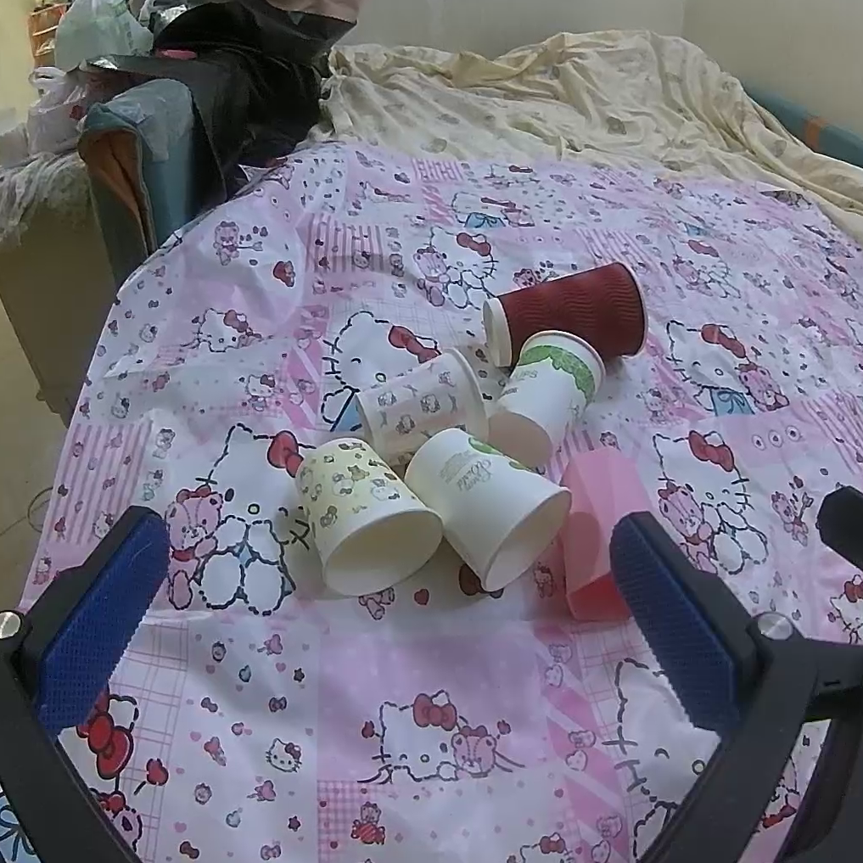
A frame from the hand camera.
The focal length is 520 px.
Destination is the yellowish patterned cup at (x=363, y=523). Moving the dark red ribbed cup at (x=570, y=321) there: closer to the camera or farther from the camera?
closer

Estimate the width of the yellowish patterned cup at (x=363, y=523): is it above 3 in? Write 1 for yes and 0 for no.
0

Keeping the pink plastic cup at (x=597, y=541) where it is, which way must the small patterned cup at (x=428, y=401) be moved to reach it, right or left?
right

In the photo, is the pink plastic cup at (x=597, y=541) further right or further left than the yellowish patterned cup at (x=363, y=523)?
right

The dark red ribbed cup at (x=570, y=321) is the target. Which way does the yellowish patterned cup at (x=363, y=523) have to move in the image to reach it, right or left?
right

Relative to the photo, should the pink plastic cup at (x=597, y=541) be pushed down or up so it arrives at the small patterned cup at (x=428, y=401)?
up

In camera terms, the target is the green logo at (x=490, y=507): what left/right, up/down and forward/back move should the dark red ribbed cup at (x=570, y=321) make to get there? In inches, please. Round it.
4 in to the left, then 4 in down, then 6 in back

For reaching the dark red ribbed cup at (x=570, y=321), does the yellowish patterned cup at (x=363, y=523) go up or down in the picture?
up

